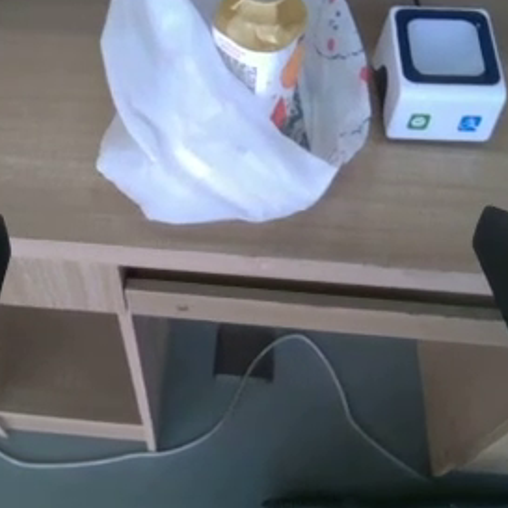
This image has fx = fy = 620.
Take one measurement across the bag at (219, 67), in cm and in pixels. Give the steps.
Real size ≈ 22.3 cm
Edge pixels: (105, 67), (367, 67)
Apparent size = 367 - 105 = 262 px
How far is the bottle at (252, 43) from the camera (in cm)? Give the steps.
Real size ≈ 6.0 cm
Edge pixels: (216, 43), (300, 43)
Apparent size = 300 - 216 = 84 px
Distance from the camera = focal length · real size / apparent size = 620 · 6.0 / 84 = 44.3 cm
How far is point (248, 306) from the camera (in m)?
0.573
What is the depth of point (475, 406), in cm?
89.6
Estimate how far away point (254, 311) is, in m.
0.585
